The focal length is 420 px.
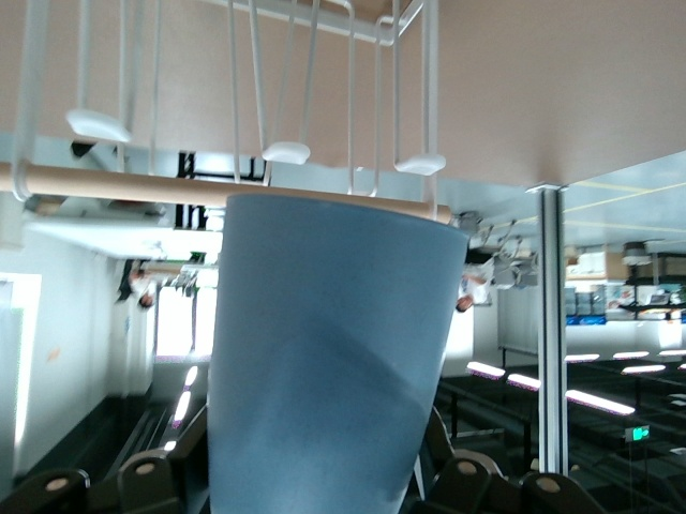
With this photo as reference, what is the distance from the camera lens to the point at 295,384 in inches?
4.01

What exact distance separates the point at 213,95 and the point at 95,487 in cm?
44.4

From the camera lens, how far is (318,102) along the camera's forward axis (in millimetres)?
478

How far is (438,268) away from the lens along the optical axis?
0.107m

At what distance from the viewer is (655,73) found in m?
0.409

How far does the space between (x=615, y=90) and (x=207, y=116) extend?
1.549ft

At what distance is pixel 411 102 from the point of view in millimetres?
473

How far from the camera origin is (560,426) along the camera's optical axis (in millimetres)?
846

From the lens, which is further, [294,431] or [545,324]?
[545,324]

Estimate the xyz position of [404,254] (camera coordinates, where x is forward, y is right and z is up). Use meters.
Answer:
(0.100, 0.014, 0.002)

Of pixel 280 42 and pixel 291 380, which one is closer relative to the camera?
pixel 291 380

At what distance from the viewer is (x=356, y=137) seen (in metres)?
0.592

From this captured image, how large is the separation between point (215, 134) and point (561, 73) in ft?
1.423

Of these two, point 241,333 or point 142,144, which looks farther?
point 142,144

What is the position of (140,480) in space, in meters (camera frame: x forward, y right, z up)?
(0.104, -0.052, -0.055)

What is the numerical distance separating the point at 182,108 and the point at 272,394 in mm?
486

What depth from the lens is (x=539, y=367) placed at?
0.871 m

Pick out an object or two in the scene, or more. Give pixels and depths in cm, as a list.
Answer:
- cup [322,364]: 10.1 cm
